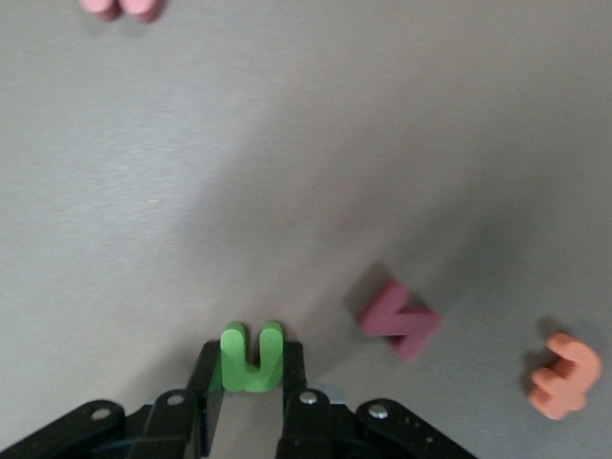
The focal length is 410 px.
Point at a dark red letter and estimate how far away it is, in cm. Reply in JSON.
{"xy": [400, 319], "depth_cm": 15.1}
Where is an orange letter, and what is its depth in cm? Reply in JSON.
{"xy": [558, 375], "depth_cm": 15.5}
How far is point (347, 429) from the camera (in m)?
0.110
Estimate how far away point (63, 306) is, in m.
0.154
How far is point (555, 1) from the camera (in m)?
0.151
